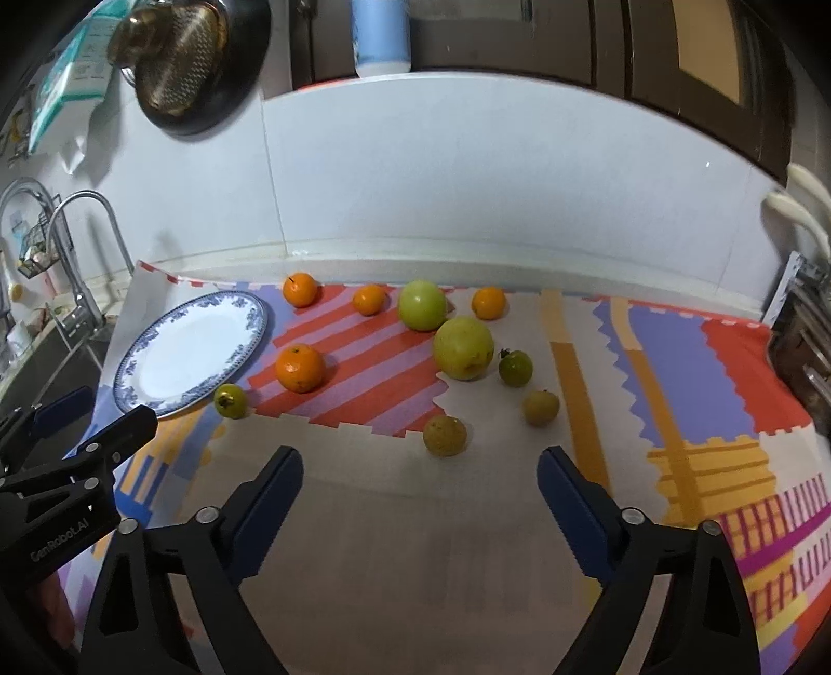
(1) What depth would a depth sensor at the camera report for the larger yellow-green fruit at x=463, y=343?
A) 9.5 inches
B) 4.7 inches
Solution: A) 9.5 inches
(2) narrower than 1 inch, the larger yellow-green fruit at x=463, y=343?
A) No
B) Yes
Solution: A) No
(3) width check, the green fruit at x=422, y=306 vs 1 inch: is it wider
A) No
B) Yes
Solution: B) Yes
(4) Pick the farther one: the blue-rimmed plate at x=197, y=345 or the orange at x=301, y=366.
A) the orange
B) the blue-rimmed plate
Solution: B) the blue-rimmed plate
